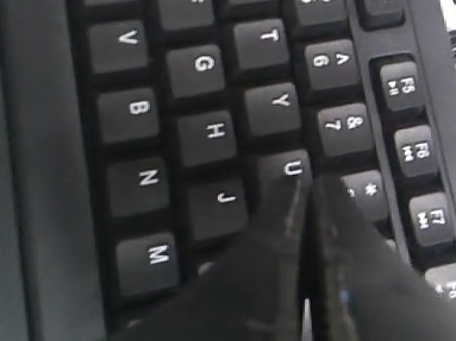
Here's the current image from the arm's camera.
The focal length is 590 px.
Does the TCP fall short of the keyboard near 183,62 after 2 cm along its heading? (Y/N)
Y
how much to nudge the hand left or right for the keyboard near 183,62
3.3 cm left
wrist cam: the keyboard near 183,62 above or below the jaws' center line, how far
2.4 cm up
